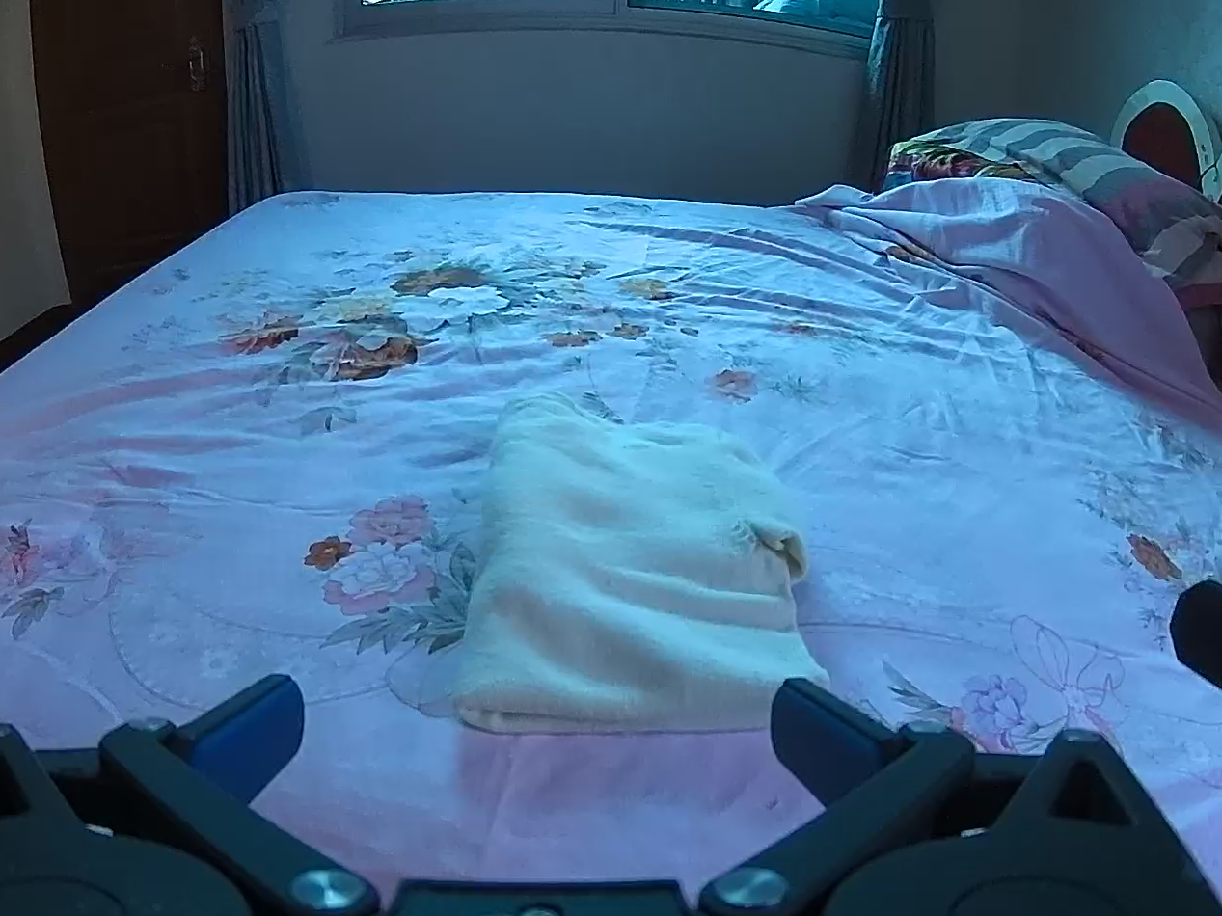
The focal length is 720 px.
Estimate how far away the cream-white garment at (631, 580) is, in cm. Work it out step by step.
True size ≈ 18.1 cm
Edges: (481, 555), (794, 608)
Apparent size = √((794 − 481)² + (608 − 555)²) = 317 px
Depth = focal length × true size / apparent size = 720 × 18.1 / 317 = 41.1 cm
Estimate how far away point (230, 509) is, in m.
0.506
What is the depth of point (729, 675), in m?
0.341
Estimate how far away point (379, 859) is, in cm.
29.0
